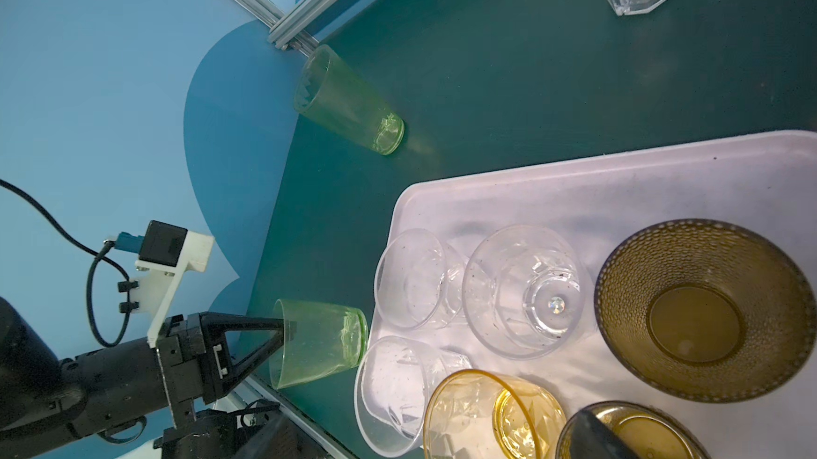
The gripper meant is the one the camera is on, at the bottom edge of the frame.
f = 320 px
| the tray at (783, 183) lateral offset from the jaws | 23 centimeters to the right. |
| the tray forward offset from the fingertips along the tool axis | 14 centimeters. |
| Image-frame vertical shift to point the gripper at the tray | Up. |
